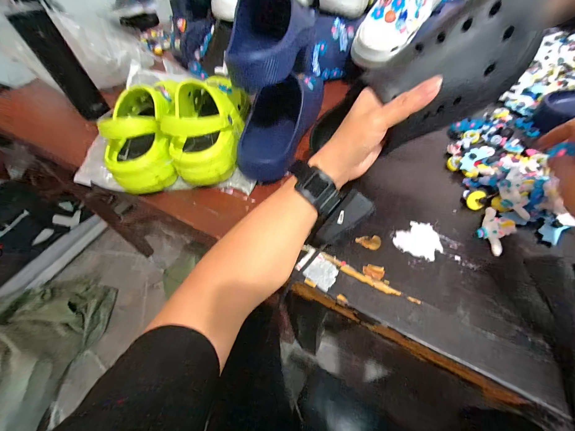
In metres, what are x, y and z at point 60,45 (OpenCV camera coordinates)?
(-0.473, -0.355, 0.505)

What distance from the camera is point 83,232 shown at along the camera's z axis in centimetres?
136.2

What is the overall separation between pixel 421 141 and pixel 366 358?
857 mm

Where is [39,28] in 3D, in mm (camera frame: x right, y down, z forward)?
(-486, -367, 476)

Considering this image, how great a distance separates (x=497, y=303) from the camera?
265 millimetres

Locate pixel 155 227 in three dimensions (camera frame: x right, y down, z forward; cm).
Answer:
(-71.0, 6.6, 131.0)

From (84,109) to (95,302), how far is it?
3.080 ft

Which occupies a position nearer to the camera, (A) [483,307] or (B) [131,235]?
(A) [483,307]

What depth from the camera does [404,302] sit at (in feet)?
0.902

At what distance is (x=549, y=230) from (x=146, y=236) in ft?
4.752

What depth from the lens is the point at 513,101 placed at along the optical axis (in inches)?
18.54

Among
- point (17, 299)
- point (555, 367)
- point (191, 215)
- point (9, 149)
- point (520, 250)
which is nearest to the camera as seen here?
point (555, 367)

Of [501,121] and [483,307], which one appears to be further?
[501,121]

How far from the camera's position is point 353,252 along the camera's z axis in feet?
1.039

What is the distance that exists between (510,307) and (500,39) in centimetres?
27.9

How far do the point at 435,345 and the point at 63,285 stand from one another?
1.548 metres

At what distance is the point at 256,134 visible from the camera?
1.366 feet

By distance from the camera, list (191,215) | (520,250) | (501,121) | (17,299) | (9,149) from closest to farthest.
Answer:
(520,250), (191,215), (501,121), (9,149), (17,299)

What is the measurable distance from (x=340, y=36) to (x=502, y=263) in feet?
1.784

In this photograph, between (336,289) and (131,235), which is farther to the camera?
(131,235)

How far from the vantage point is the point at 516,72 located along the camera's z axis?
0.261 m

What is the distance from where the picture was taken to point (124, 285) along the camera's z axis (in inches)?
48.57

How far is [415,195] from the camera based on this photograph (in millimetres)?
362
